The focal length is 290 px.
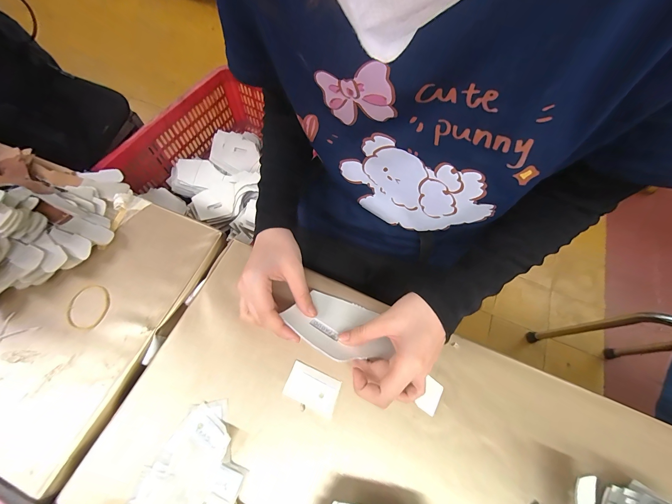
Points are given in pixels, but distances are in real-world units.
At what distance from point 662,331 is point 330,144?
1220mm

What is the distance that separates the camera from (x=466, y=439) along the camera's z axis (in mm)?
291

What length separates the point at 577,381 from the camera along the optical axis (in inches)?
37.65

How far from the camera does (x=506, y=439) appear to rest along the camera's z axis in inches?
11.43

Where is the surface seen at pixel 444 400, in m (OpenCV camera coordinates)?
(0.114, 0.156, 0.308)

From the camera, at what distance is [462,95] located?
22.8 cm

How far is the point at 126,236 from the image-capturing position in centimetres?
37.8

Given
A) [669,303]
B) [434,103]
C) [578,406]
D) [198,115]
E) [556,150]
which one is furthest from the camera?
[669,303]

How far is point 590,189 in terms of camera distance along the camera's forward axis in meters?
0.294

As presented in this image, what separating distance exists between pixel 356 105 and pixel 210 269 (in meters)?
0.256

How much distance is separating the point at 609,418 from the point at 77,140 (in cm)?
110.3

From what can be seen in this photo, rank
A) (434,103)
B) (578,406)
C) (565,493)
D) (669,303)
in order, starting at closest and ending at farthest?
(434,103)
(565,493)
(578,406)
(669,303)

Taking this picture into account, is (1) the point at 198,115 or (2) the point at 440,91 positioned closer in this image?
(2) the point at 440,91

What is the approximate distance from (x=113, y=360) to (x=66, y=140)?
2.216 ft

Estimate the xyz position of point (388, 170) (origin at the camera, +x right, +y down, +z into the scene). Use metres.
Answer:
(0.057, -0.089, 0.316)

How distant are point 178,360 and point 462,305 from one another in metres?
0.307

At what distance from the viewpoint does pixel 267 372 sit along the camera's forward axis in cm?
31.6

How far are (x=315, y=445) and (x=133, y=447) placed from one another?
0.177 meters

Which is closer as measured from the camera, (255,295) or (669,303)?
(255,295)

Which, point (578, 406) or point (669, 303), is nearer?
point (578, 406)

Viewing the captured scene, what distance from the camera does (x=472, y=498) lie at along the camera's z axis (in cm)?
27.2

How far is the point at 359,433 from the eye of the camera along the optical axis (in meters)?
0.297

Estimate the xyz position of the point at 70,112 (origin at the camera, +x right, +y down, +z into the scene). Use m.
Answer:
(-0.626, -0.329, 0.688)
